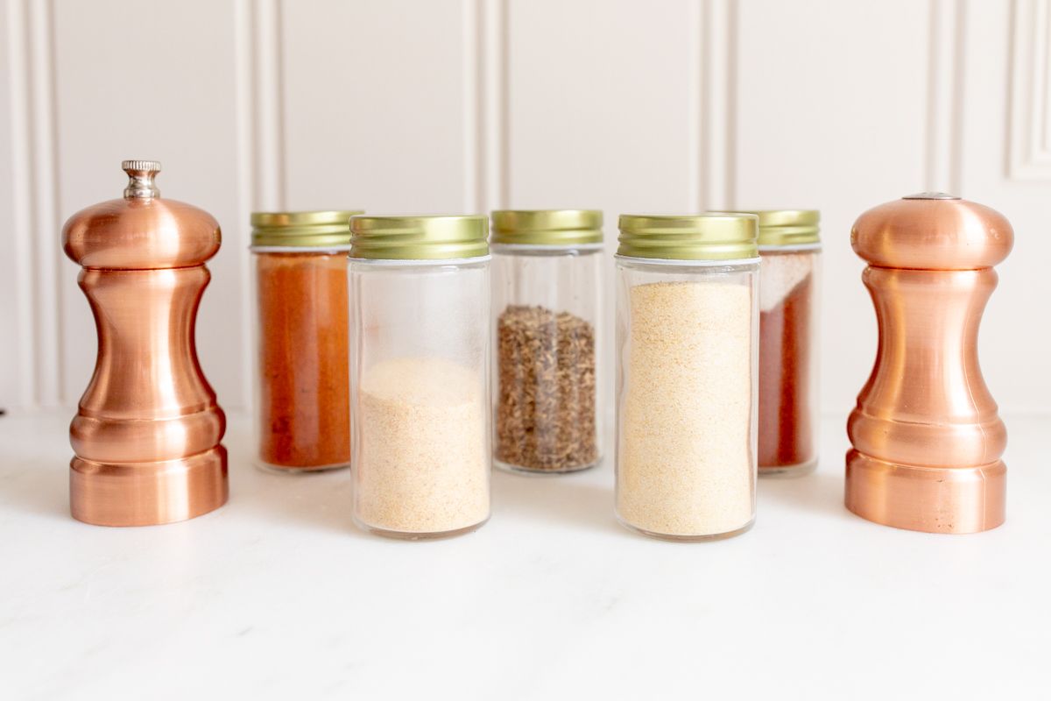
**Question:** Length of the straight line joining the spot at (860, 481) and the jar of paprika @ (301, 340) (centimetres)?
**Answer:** Looks like 21.9 cm.

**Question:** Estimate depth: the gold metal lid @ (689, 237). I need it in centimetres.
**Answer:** Roughly 52.0 cm from the viewpoint.

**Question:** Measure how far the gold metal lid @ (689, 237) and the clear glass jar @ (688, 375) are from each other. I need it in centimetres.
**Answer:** ~4.7 cm

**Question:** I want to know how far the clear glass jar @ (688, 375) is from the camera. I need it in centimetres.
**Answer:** Close to 53.1 cm.

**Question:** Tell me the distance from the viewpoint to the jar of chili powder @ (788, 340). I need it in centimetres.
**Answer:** I'd estimate 61.3 cm.

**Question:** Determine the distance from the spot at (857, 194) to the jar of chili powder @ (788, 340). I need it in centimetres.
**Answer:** 13.3 cm or so.

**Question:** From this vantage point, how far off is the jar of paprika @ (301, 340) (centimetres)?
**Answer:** 61.6 cm, roughly.

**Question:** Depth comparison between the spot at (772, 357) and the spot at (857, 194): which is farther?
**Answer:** That's the spot at (857, 194).

